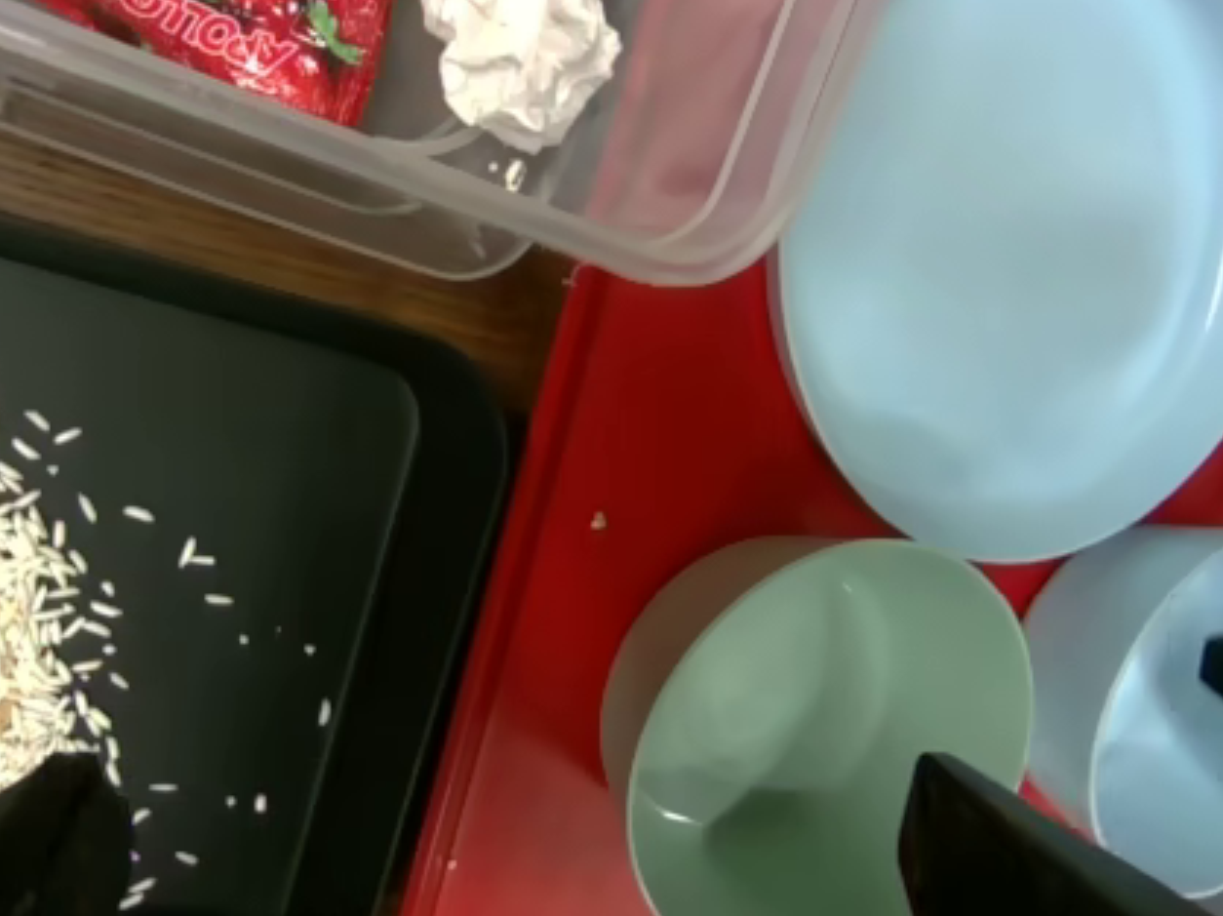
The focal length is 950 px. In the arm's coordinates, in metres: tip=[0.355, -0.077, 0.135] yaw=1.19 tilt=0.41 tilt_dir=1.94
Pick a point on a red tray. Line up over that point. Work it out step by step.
Red tray: pixel (574, 525)
Where the gripper would land: (332, 504)
Offset right in the picture ≈ 0.062 m
Offset up in the picture ≈ -0.009 m
Picture right, in the arm's axes = (cos(yaw), sin(yaw)) = (cos(1.19), sin(1.19)) = (0.372, 0.928)
Picture up, in the arm's axes = (-sin(yaw), cos(yaw)) = (-0.928, 0.372)
Move = offset right × picture right + offset up × picture up = 0.062 × (0.372, 0.928) + (-0.009) × (-0.928, 0.372) = (0.031, 0.054) m
Goal = tip + move = (0.355, -0.077) + (0.031, 0.054) = (0.386, -0.023) m
Length of the move = √(0.031² + 0.054²) = 0.062 m
Lined up already (within 0.02 m)? 0.062 ≥ 0.02, so no
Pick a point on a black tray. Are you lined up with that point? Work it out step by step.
Black tray: pixel (311, 440)
Where the gripper would land: (332, 504)
Offset right in the picture ≈ -0.005 m
Offset up in the picture ≈ 0.016 m
Picture right, in the arm's axes = (cos(yaw), sin(yaw)) = (cos(1.19), sin(1.19)) = (0.372, 0.928)
Picture up, in the arm's axes = (-sin(yaw), cos(yaw)) = (-0.928, 0.372)
Move = offset right × picture right + offset up × picture up = -0.005 × (0.372, 0.928) + 0.016 × (-0.928, 0.372) = (-0.017, 0.001) m
Goal = tip + move = (0.355, -0.077) + (-0.017, 0.001) = (0.338, -0.076) m
Length of the move = √((-0.017)² + 0.001²) = 0.017 m
Lined up (within 0.02 m)? 0.017 < 0.02, so yes
